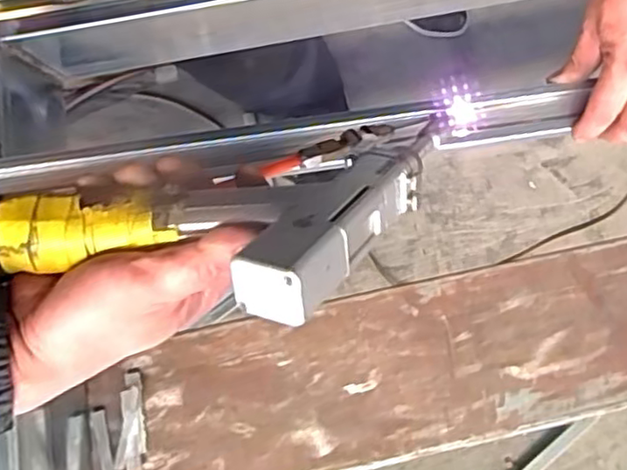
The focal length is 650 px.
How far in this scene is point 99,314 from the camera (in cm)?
35.5

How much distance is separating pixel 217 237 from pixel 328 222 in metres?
0.058

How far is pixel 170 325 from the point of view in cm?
37.7

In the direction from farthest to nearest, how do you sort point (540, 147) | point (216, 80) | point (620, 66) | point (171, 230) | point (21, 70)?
1. point (540, 147)
2. point (216, 80)
3. point (21, 70)
4. point (620, 66)
5. point (171, 230)

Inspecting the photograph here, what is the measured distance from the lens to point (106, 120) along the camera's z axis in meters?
1.380

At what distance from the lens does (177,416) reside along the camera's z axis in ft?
2.063

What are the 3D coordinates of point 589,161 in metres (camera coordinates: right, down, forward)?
(0.552, -0.146, 1.203)

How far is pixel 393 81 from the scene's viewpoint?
1.285m

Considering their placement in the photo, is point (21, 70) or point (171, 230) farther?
point (21, 70)

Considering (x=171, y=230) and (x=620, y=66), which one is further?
(x=620, y=66)

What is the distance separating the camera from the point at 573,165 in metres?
1.210

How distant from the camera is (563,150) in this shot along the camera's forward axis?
1219 millimetres

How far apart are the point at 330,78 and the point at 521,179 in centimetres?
43.3

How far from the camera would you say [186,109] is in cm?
139.3

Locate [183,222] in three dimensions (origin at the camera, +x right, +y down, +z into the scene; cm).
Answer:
(-6.5, -1.0, 36.7)

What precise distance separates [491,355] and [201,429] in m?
0.259

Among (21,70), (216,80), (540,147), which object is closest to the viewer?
(21,70)

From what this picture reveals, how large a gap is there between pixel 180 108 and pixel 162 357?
854mm

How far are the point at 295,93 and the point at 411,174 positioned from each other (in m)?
0.672

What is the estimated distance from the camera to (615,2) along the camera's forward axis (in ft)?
1.316

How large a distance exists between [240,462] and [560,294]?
0.315 meters

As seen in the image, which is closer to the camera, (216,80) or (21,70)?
(21,70)

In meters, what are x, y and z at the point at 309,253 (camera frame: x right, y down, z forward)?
(0.001, 0.007, 0.326)
